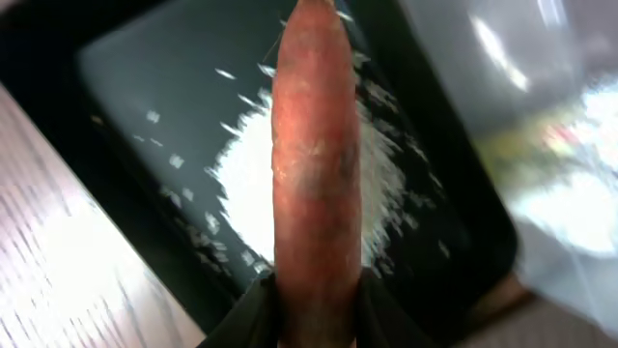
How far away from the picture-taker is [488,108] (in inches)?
8.38

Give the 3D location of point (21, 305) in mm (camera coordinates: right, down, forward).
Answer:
(-166, 75, 178)

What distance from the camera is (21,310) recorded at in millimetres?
179

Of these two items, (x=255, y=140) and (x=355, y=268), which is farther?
(x=255, y=140)

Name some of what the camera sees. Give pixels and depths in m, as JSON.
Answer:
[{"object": "loose white rice", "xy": [241, 184], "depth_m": 0.198}, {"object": "flat black rectangular tray", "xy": [126, 87], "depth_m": 0.178}]

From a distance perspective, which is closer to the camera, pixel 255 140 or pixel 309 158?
pixel 309 158

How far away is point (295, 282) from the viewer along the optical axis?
73 millimetres

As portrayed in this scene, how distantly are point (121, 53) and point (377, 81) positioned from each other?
15.6cm

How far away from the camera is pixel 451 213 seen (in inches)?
9.13

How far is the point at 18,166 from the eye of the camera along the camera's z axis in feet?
0.565

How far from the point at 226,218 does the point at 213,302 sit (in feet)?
0.170

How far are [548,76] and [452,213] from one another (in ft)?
0.382

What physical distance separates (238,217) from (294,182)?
13.8 centimetres

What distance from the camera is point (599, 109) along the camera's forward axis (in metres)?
0.223

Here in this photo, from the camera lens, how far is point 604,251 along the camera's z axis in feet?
0.779

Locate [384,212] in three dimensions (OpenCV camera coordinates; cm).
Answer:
(5.1, 2.6, 22.0)

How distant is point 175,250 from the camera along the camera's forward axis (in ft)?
0.616

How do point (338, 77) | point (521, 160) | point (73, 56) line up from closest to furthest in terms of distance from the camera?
1. point (338, 77)
2. point (73, 56)
3. point (521, 160)
